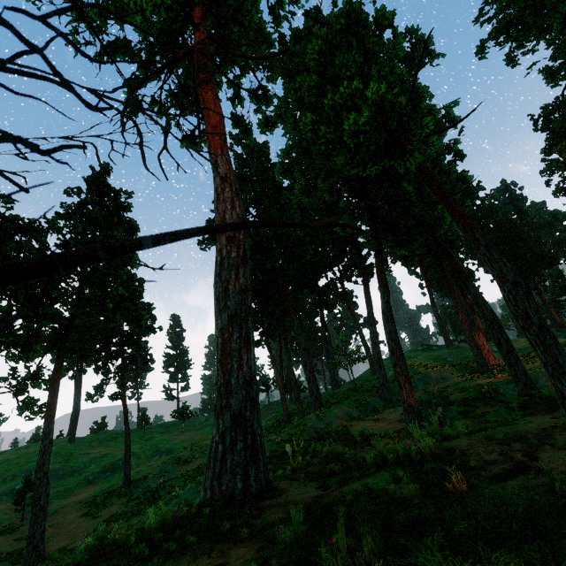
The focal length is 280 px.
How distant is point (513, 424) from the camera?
15.7ft

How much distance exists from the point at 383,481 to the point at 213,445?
3852 mm

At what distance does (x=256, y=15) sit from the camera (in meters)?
19.2

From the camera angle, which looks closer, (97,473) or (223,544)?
(223,544)

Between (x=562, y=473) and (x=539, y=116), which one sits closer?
(x=562, y=473)

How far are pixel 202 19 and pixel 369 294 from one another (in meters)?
21.8

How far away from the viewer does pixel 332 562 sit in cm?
269

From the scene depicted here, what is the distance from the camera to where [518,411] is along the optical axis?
9867 mm

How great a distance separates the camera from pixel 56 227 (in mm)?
21109

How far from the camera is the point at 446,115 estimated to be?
1235 centimetres

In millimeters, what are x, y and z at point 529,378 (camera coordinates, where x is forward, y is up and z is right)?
(11977, -4023, 10423)

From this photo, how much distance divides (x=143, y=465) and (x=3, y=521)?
42.0 ft

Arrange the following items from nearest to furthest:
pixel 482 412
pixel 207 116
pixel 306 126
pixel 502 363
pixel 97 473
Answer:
1. pixel 207 116
2. pixel 306 126
3. pixel 482 412
4. pixel 502 363
5. pixel 97 473

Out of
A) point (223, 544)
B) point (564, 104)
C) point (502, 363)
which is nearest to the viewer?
point (223, 544)

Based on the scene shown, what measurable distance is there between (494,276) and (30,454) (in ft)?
204

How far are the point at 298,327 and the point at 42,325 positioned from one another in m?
22.2

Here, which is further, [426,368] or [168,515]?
[426,368]

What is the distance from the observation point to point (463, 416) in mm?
12977

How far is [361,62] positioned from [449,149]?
32538 mm

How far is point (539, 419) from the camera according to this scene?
551 cm

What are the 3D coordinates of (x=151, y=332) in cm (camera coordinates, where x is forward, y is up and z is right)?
(3541, -614, -1643)

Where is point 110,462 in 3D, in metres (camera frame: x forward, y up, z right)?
(36.44, -23.17, -22.26)

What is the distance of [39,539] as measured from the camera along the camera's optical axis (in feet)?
53.5
